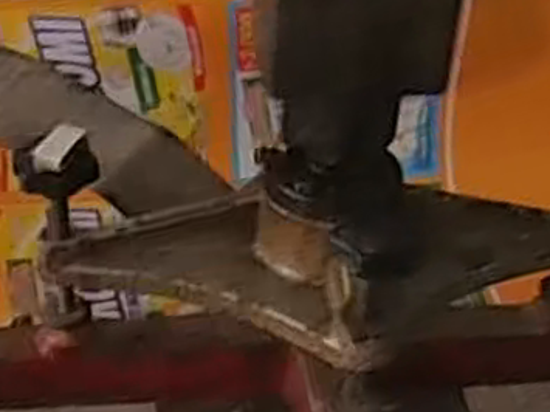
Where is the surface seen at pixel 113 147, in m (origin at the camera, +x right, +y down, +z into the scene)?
(-0.084, -0.030, 0.522)

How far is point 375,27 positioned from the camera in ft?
1.284

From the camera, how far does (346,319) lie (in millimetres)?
413

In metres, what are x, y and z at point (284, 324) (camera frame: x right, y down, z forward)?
(0.003, 0.049, 0.429)

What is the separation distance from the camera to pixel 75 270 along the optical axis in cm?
44.6

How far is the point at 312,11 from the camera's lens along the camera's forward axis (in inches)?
15.10

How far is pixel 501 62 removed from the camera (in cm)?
72.3

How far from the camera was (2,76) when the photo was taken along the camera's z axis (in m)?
0.555

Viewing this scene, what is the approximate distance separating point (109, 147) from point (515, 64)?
0.331 m

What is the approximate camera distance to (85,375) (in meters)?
0.482

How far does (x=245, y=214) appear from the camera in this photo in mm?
458

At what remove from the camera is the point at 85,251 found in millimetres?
444

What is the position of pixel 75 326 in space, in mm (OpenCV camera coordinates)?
(-94, 56, 477)
